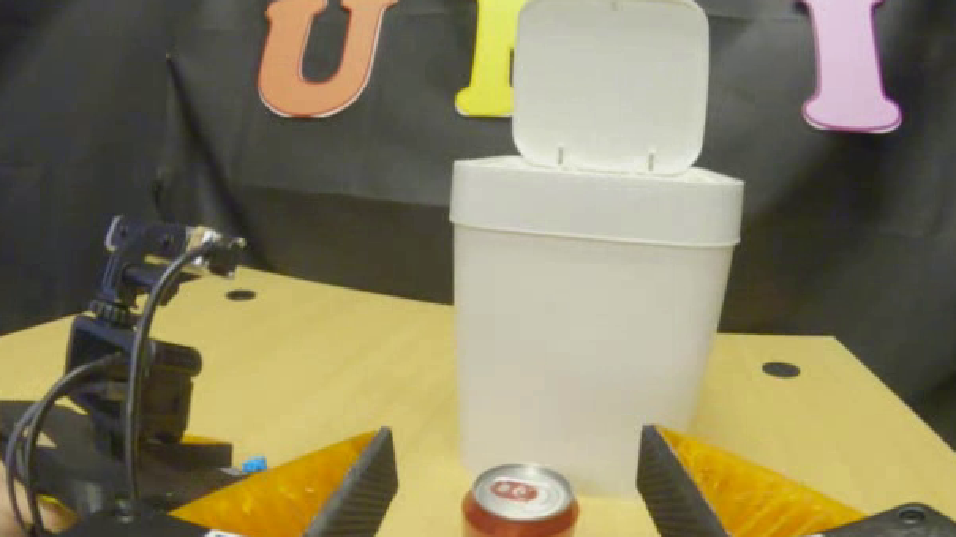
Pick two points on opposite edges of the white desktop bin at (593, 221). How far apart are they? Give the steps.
True span ≈ 18.4 cm
Opposite edges: (455, 232), (730, 251)
Apparent span = √((730 - 455)² + (251 - 232)²) = 276 px
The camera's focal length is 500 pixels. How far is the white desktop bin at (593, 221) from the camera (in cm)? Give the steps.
Depth = focal length × true span / apparent span = 500 × 18.4 / 276 = 33.3 cm
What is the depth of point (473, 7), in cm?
81.5
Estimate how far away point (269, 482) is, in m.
0.100
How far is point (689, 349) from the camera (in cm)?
32.1
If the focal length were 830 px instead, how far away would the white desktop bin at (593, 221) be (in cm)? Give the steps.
Depth = focal length × true span / apparent span = 830 × 18.4 / 276 = 55.3 cm
